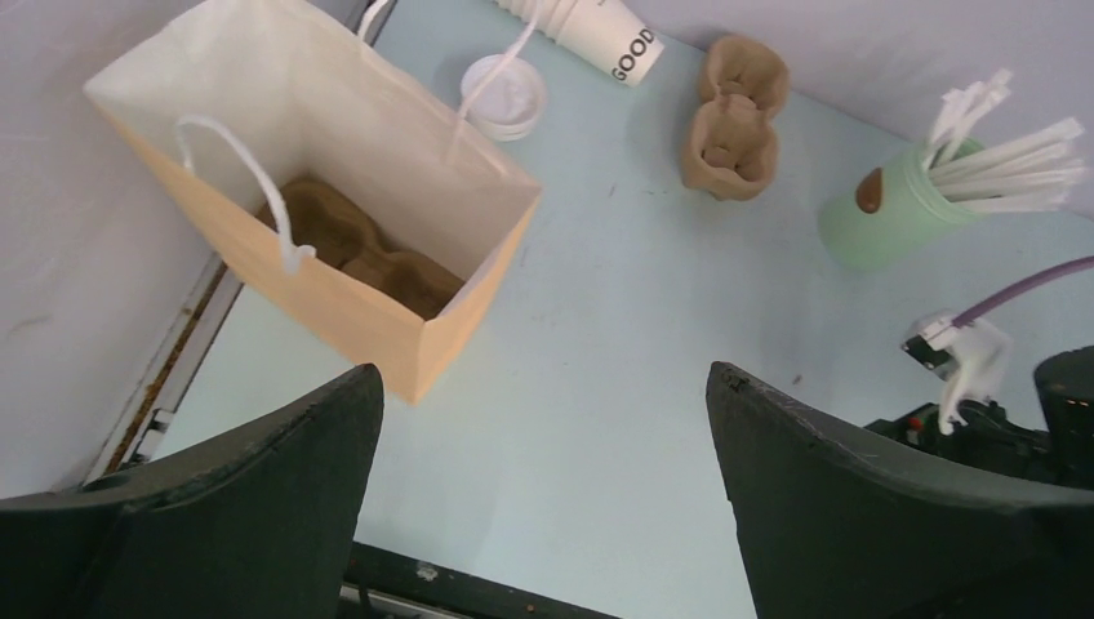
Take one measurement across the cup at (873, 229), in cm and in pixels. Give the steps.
Actual size ≈ 14.7 cm
Edge pixels: (833, 256), (937, 188)
Size in pixels = √((937 - 833)² + (256 - 188)²) = 124 px
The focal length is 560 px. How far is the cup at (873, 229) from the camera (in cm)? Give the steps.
Depth = focal length · actual size / size in pixels = 560 · 14.7 / 124 = 66.4 cm
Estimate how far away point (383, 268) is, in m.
0.512
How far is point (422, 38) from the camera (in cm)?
65.4
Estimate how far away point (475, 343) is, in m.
0.560
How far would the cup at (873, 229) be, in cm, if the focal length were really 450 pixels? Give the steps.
Depth = focal length · actual size / size in pixels = 450 · 14.7 / 124 = 53.3 cm
